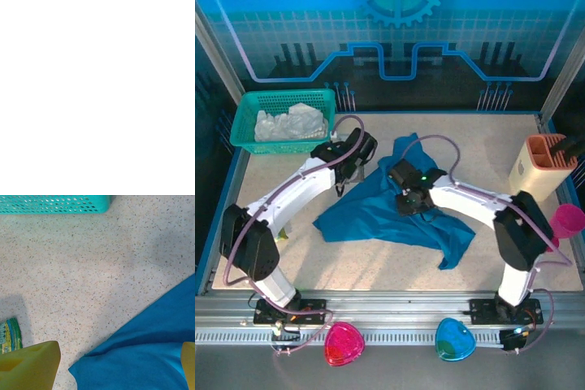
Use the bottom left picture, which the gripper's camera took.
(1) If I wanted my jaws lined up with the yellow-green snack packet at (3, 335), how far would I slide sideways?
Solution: The off-center distance of the yellow-green snack packet at (3, 335) from the gripper centerline is 21.4 centimeters to the left.
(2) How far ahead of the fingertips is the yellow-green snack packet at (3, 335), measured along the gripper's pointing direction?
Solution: Along where the gripper points, the separation between its tips and the yellow-green snack packet at (3, 335) is 15.0 centimeters.
